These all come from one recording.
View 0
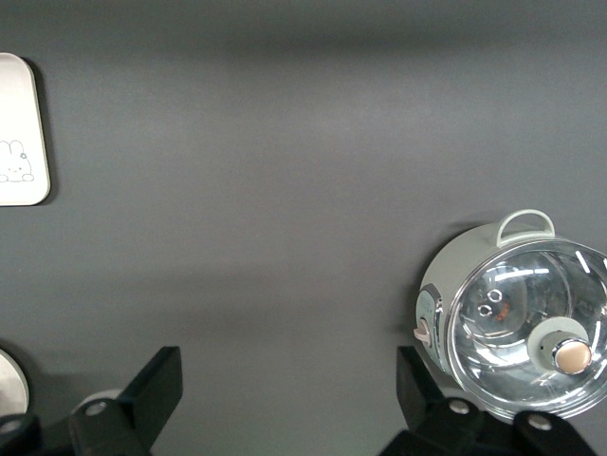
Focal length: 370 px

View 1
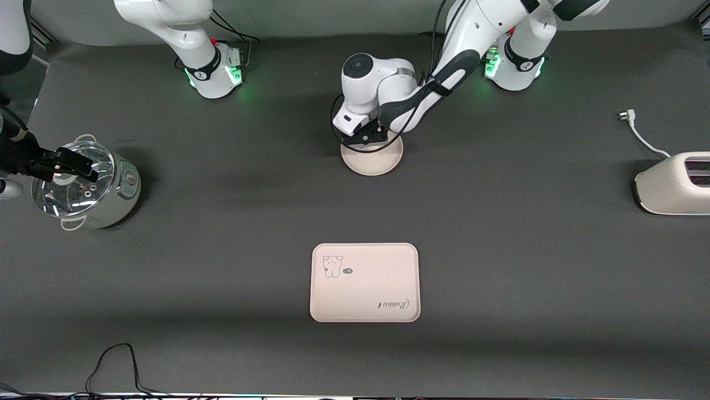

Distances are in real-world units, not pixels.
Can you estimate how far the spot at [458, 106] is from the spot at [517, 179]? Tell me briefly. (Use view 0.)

Around 5.6 in, point to point.

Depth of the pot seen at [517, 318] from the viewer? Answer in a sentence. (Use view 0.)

It's about 20.2 in away.

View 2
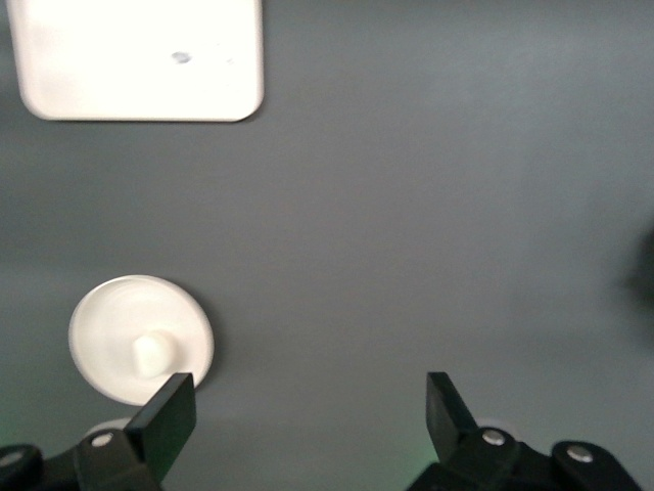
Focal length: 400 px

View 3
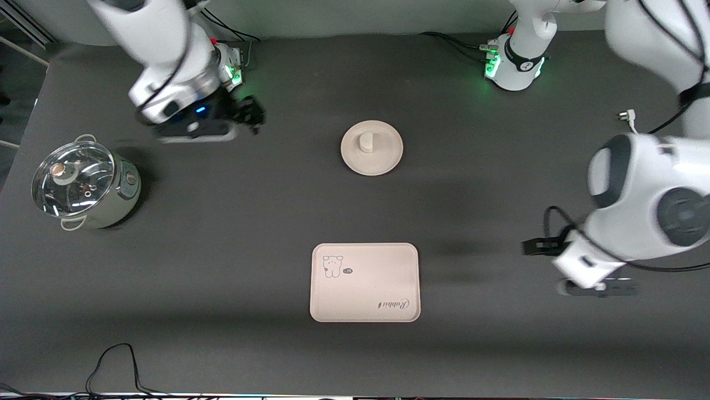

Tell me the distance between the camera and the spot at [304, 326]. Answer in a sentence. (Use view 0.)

It's about 23.7 in away.

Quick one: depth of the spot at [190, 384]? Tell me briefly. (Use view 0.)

About 24.5 in.

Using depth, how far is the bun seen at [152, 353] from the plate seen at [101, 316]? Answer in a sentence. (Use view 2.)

My estimate is 4.0 in.

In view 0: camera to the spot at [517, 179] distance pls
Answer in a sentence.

Its depth is about 21.8 in.

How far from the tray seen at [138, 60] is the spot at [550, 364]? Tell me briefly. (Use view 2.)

~28.9 in

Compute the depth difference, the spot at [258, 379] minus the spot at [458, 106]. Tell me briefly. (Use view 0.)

3.2 in.

